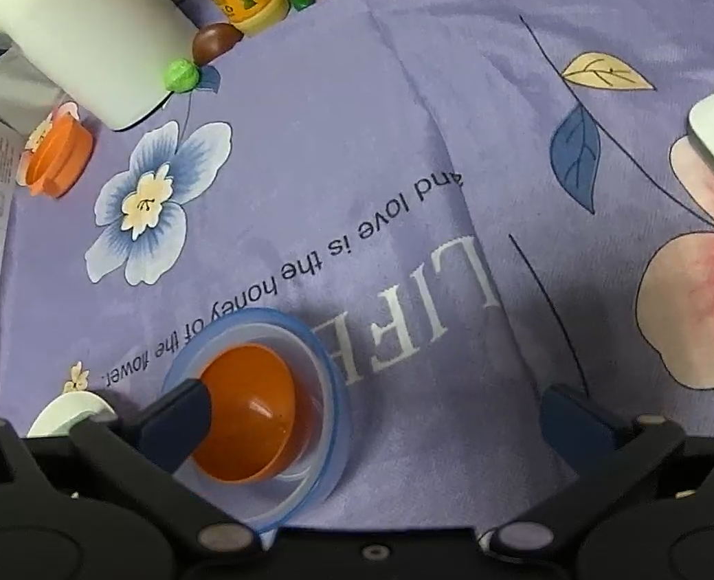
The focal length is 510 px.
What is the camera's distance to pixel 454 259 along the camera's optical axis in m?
0.24

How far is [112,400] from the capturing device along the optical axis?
329 millimetres

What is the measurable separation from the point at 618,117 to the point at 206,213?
277mm

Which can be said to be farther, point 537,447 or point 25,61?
point 25,61

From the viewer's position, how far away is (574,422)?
4.19 inches

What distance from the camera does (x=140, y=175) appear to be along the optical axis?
0.42m

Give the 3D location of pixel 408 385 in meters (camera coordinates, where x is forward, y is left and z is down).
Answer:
(0.234, -0.024, 0.044)

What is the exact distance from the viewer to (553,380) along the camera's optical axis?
0.665 ft

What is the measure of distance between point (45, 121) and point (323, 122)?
0.50m

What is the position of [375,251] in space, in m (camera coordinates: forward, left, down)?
(0.272, -0.010, -0.021)

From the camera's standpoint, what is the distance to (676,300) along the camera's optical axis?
0.614 ft

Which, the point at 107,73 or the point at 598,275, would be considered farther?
the point at 107,73

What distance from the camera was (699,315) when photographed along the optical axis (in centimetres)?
18.0

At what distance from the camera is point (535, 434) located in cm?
19.7

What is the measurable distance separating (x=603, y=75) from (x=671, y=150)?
6.3 centimetres

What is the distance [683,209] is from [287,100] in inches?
11.12

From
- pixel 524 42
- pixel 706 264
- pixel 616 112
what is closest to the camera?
pixel 706 264

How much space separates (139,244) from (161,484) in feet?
1.16

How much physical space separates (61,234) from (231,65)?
242 millimetres

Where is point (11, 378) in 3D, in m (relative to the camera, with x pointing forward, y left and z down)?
(0.418, 0.343, 0.092)

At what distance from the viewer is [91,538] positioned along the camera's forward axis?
0.172 ft

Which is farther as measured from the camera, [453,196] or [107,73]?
[107,73]

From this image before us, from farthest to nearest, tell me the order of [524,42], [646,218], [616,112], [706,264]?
1. [524,42]
2. [616,112]
3. [646,218]
4. [706,264]
